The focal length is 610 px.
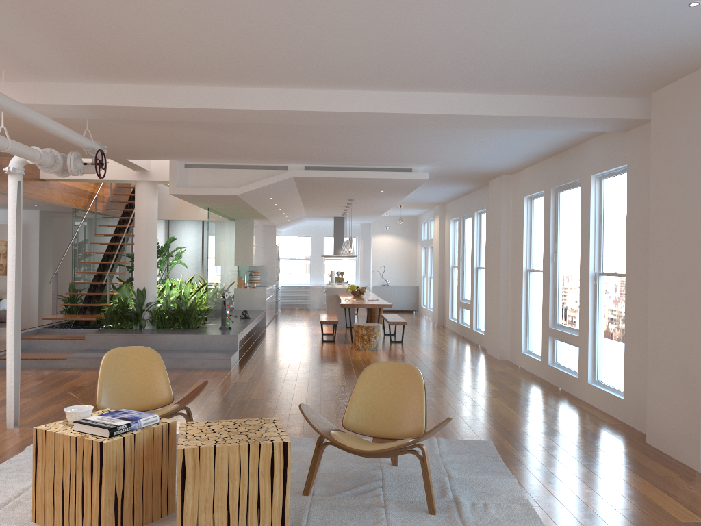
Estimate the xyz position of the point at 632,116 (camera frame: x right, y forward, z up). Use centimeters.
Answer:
(232, 500, 120)

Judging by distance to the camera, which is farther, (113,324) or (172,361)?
(113,324)

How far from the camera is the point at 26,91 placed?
15.6 ft

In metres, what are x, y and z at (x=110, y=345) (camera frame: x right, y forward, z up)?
(-3.32, 8.39, -1.14)

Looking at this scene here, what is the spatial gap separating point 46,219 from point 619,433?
11422mm

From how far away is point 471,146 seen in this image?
6690 mm

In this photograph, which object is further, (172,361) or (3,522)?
(172,361)

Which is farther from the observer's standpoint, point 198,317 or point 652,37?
point 198,317

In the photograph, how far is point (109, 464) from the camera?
9.86ft

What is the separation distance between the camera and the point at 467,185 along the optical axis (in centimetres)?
1009

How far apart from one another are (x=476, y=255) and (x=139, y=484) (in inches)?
337

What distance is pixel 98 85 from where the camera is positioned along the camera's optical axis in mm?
4786

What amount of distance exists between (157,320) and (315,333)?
12.0 ft

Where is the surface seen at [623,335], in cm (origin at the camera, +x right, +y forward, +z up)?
(255, 567, -68)

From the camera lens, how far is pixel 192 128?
596 cm

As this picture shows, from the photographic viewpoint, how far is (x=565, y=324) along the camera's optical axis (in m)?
7.01

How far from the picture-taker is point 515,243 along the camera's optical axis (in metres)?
8.64

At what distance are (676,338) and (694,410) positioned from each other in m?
0.53

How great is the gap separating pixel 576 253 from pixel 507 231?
2.21m

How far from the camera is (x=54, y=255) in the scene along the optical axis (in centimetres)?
1336

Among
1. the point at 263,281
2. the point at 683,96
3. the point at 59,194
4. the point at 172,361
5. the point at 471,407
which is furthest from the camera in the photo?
the point at 263,281

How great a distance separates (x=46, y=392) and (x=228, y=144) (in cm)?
327

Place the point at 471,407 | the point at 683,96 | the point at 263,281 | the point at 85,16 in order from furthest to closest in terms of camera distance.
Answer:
the point at 263,281
the point at 471,407
the point at 683,96
the point at 85,16
